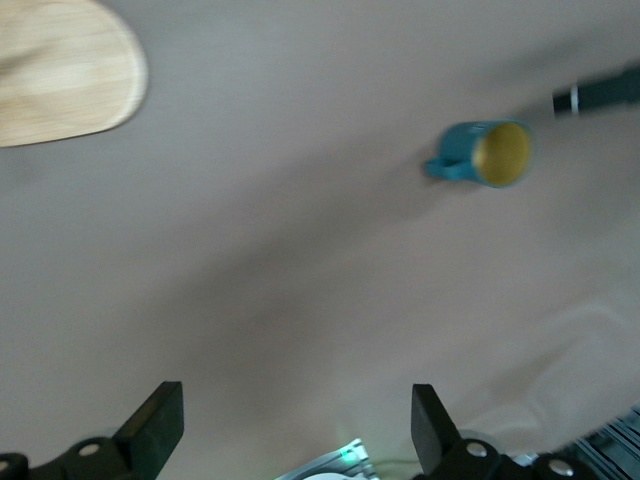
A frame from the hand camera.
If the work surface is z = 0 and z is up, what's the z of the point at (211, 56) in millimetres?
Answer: about 0 mm
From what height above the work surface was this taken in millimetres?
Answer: about 501 mm
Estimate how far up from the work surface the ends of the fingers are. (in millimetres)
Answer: about 364 mm
